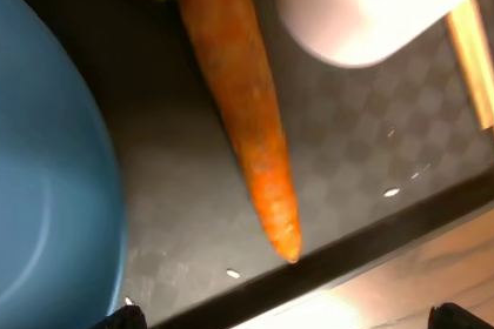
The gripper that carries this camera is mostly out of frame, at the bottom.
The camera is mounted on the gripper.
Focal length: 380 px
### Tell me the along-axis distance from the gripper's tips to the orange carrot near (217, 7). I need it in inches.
3.5 inches

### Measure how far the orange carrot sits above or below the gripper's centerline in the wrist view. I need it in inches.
Up: 2.8 inches

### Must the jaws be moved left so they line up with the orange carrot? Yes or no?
Yes

